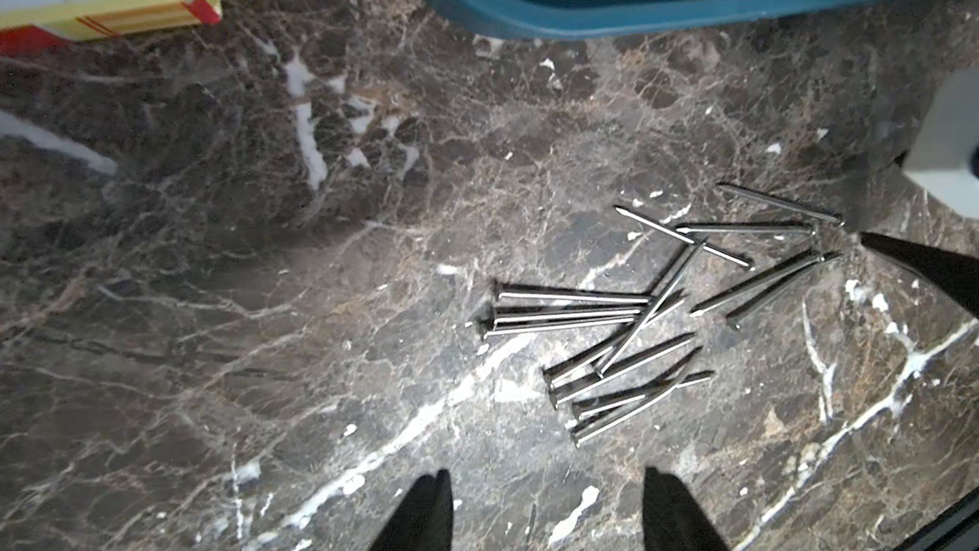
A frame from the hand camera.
Q1. Along the gripper's pointing direction, would the blue storage box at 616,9 lie beyond a 3.5 centimetres advance? True or false?
A1. True

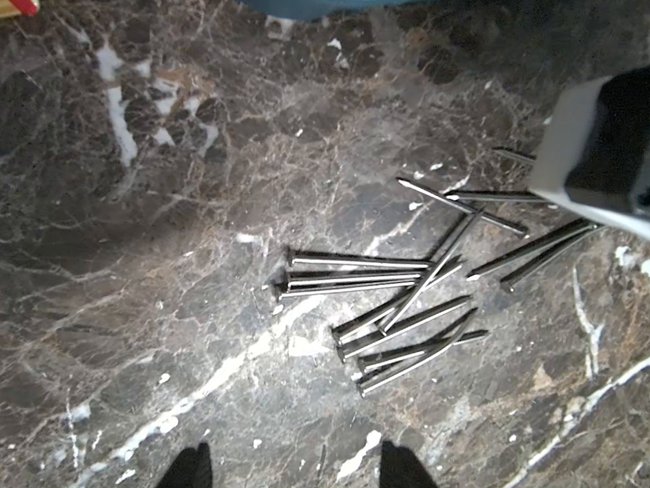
Q2. Along the gripper's pointing direction, would the nails at 353,261 lie beyond a 4 centimetres advance? True or false?
A2. True

